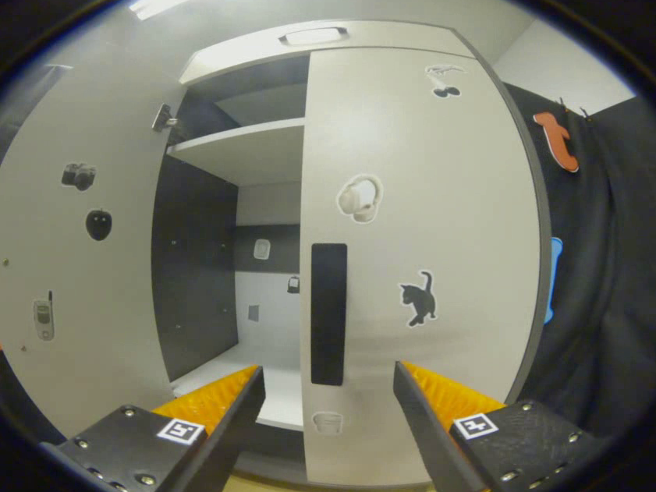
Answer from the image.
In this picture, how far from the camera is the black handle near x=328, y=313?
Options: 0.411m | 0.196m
0.196m
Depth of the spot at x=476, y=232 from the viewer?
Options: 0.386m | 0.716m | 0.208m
0.208m
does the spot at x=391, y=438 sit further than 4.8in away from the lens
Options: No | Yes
Yes
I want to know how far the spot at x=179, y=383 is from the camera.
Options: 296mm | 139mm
296mm
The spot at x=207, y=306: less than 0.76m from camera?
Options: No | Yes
Yes
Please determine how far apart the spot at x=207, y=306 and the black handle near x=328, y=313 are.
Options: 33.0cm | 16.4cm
33.0cm
